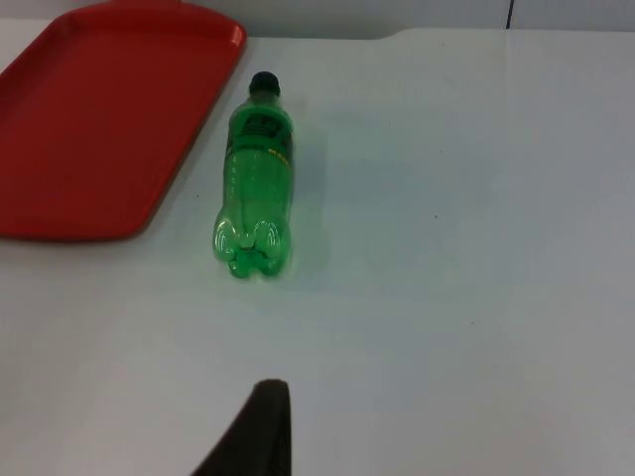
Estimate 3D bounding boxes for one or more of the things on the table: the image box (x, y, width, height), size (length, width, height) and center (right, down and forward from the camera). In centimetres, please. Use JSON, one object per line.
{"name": "green plastic bottle", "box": [213, 71, 81, 208], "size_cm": [23.1, 5.6, 6.0], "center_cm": [-4.8, -6.7, 54.5]}

